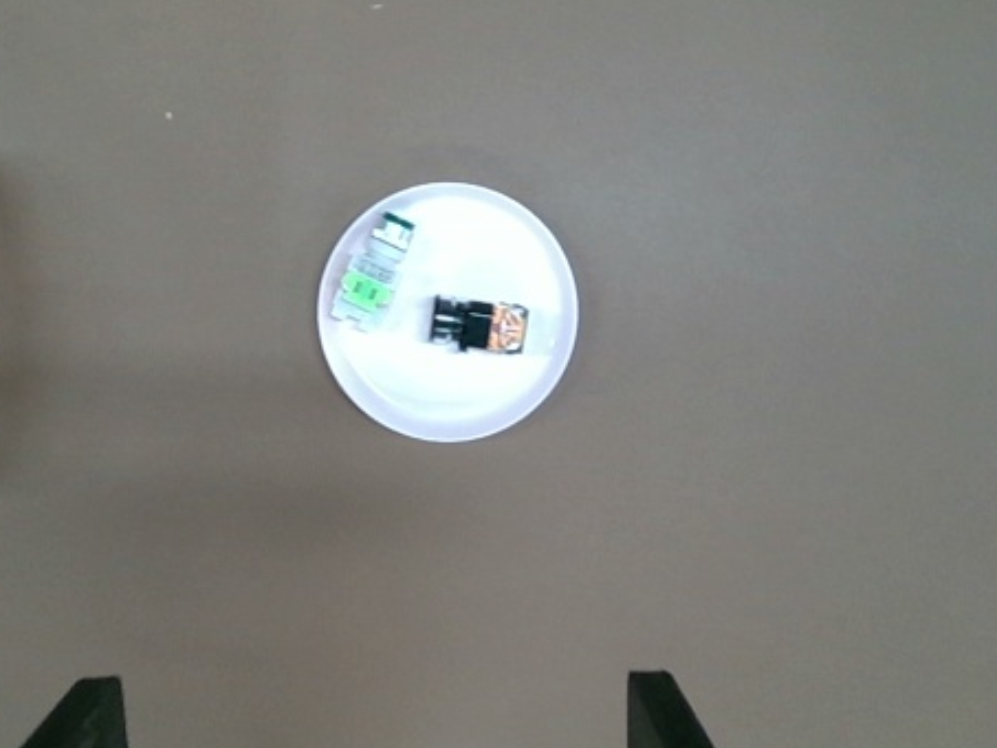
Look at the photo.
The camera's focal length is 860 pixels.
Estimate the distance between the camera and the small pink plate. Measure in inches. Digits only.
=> 24.8
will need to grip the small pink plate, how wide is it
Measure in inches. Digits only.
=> 7.3
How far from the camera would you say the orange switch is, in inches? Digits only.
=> 24.3
